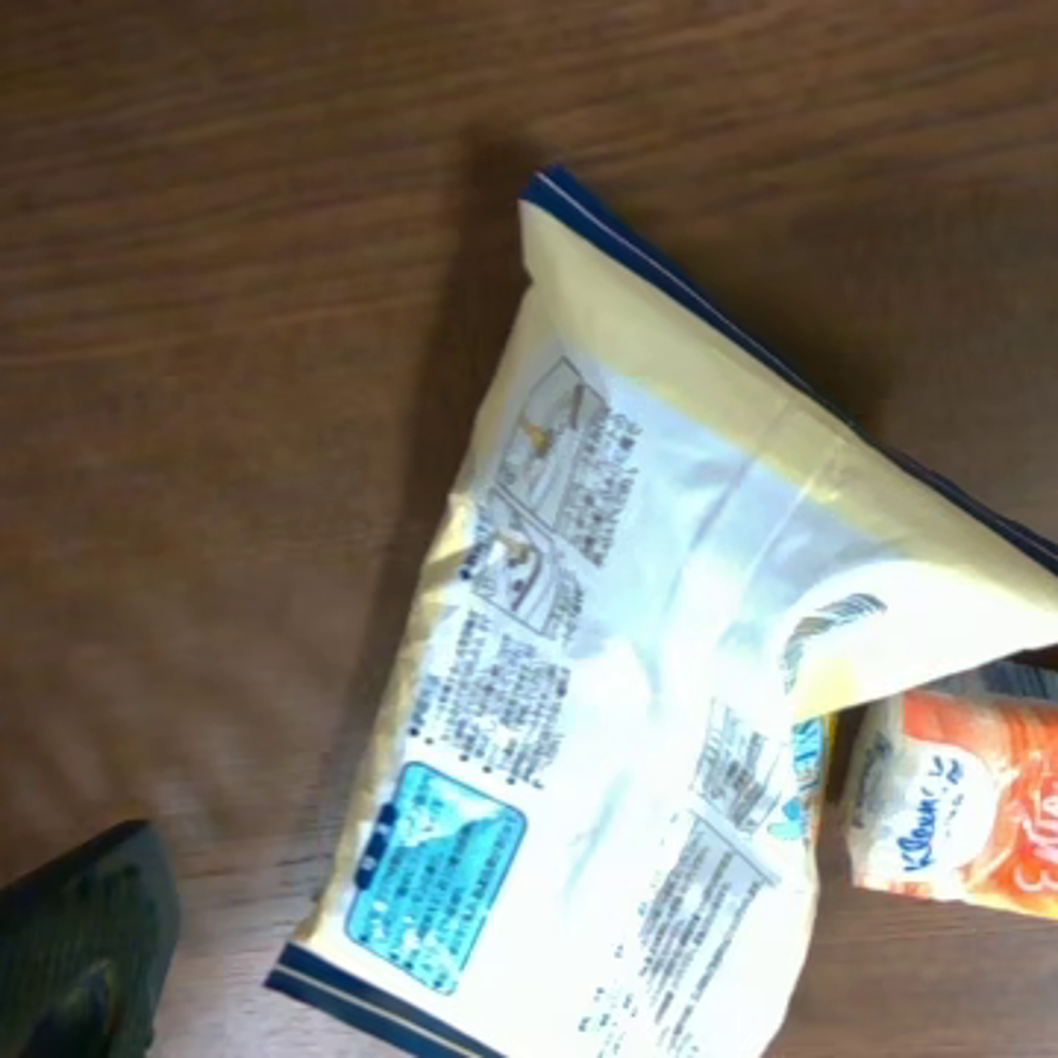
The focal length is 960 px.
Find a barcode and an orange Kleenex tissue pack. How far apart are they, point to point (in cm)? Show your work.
Barcode: pixel (1053, 689), depth ≈ 21.2 cm
Orange Kleenex tissue pack: pixel (1015, 759), depth ≈ 20.6 cm
Difference in the image plane ≈ 1.8 cm
Depth difference = 21.2 - 20.6 = 0.6 cm
Total distance = √(difference in the image plane² + depth difference²) = √(1.8² + 0.6²) = 1.9 cm
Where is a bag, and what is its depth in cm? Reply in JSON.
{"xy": [709, 571], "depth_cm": 16.8}
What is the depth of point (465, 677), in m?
0.223
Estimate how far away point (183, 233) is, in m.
0.216
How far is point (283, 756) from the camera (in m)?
0.259
